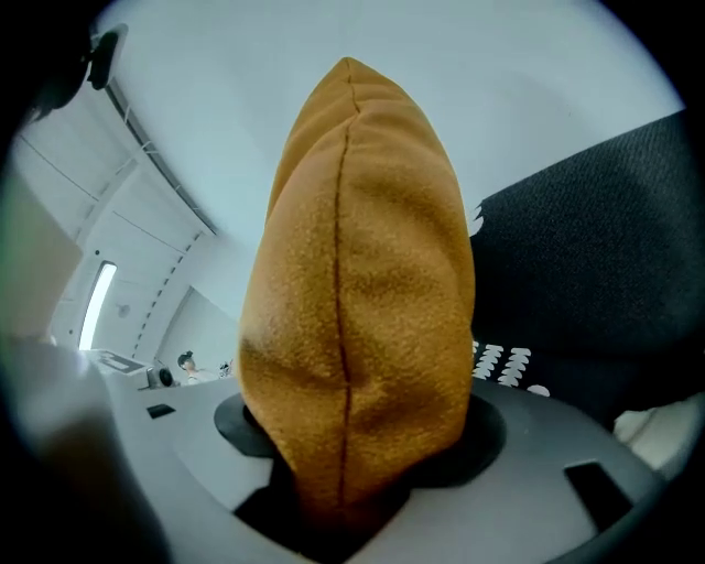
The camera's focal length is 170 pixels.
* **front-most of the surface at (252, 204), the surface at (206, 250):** The surface at (252, 204)
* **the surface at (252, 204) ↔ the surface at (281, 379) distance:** 89 centimeters
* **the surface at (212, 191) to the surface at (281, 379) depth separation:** 64 centimeters
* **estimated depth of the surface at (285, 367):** 5 centimeters
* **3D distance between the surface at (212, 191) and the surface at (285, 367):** 115 centimeters
